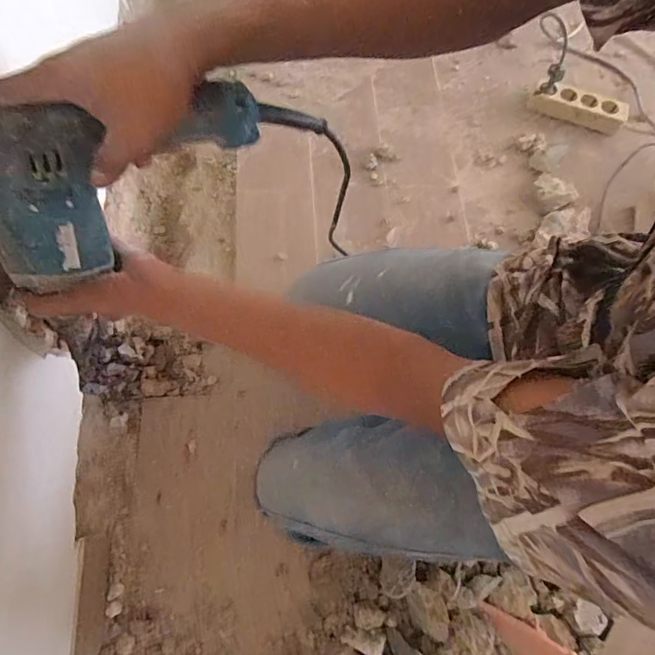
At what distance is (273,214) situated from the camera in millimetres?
895

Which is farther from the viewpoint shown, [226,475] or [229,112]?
[226,475]

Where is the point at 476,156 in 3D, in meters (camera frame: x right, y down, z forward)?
(0.310, -0.357, 0.970)

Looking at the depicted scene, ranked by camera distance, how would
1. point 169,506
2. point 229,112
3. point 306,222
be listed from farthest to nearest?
point 306,222 > point 169,506 > point 229,112

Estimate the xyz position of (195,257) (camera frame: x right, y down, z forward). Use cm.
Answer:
(-24.3, -13.0, 85.7)

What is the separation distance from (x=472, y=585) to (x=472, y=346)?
1.135ft

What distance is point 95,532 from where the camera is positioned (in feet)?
2.153

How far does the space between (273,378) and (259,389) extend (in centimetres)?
2.9

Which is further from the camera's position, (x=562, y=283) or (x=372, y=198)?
(x=372, y=198)

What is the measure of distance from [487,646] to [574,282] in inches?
18.64

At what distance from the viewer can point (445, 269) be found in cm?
60.3

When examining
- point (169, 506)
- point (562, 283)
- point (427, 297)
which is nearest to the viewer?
point (562, 283)

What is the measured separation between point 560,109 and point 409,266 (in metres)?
0.652

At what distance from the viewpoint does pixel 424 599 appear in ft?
1.979

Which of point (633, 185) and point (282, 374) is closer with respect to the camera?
point (282, 374)

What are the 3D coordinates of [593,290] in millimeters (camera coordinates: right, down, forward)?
(274, -39, 480)

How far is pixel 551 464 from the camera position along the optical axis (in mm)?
220

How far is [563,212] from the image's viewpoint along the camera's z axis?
0.894 meters

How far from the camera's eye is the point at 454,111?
100.7cm

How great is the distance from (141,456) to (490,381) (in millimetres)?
597

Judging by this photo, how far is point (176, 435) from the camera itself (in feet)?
2.387

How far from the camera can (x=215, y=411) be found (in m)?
0.747
